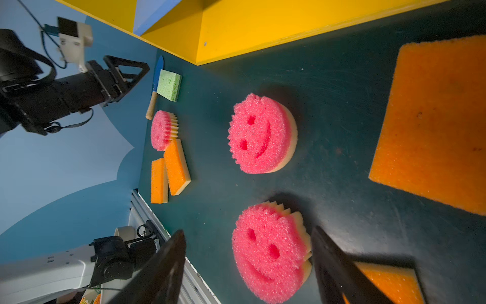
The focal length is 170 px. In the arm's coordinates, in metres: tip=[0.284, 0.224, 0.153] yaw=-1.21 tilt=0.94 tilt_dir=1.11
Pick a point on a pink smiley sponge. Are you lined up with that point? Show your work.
Pink smiley sponge: pixel (164, 131)
Where the gripper would land if lowered vertically: (326, 200)
Error right in the image ≈ -0.382 m
Error up in the image ≈ 0.127 m
Image right, in the arm's axes = (cos(yaw), sin(yaw)) = (cos(-1.21), sin(-1.21)) = (0.353, -0.936)
Image up, in the arm's axes = (-sin(yaw), cos(yaw)) = (0.936, 0.353)
Move = error right × image right + error up × image up = -0.382 × (0.353, -0.936) + 0.127 × (0.936, 0.353) = (-0.016, 0.402) m
Goal = tip + move = (0.284, 0.224) + (-0.016, 0.402) = (0.268, 0.626) m
Distance to move = √((-0.016)² + 0.402²) = 0.402 m
Lined up (within 0.02 m)? 0.402 ≥ 0.02, so no
